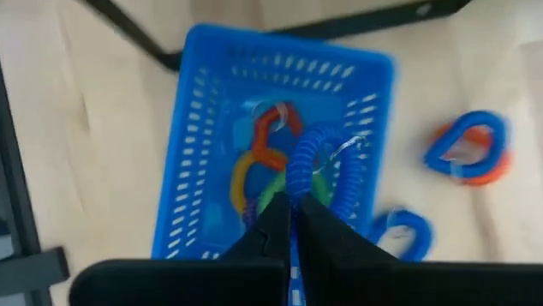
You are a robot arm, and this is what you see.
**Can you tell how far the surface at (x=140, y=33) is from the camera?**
0.157 metres

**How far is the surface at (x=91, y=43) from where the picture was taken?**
0.208 metres

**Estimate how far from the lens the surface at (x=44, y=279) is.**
0.205 metres

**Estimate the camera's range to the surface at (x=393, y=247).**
0.207 metres

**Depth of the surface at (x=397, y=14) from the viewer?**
0.206 metres

